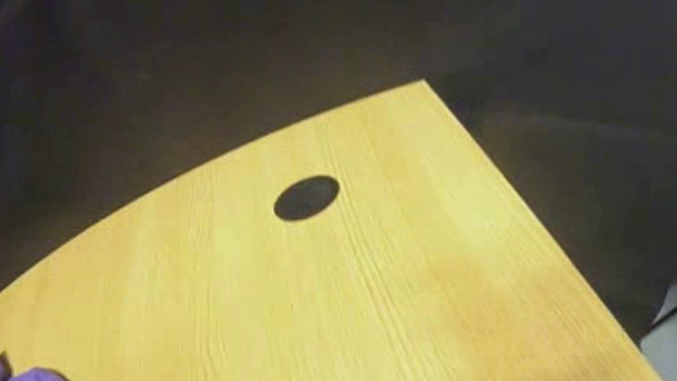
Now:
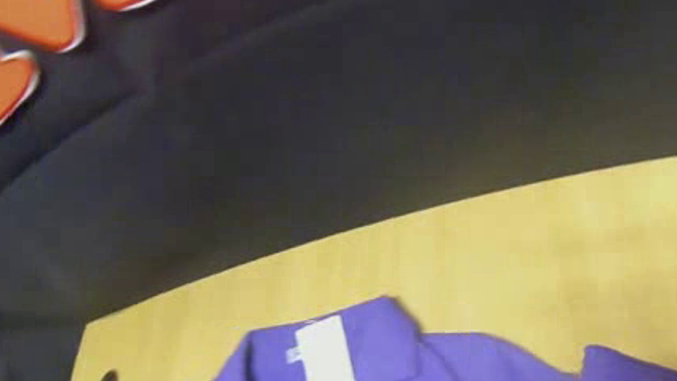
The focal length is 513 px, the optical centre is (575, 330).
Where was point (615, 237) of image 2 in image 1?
[156, 241]
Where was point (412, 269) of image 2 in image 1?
[23, 318]
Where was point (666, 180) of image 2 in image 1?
[222, 169]
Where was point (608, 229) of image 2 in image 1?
[154, 234]
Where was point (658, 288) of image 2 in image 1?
[175, 284]
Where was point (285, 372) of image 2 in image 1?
out of view
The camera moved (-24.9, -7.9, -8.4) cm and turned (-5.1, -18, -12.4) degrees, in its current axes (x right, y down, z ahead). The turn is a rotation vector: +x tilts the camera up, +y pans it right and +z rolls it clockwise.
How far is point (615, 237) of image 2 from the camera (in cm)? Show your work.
In image 1: (156, 241)
Lens distortion: too large to triangulate
Depth by eye ~ 48.3 cm
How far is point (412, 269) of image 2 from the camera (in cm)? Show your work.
In image 1: (23, 318)
Lens distortion: too large to triangulate
Depth by eye ~ 49.6 cm
